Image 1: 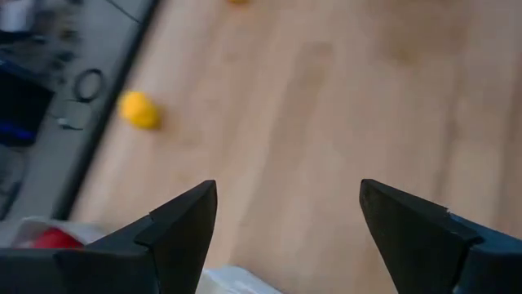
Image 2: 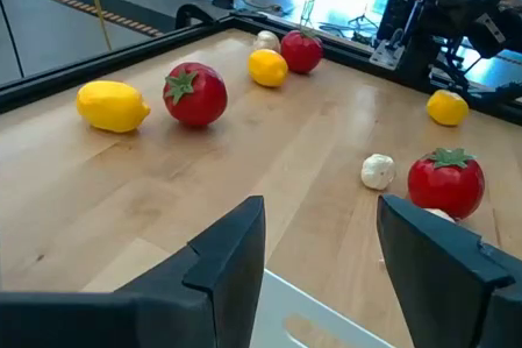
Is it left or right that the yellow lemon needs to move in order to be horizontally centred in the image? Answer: Right.
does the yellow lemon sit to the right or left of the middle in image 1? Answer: Left.
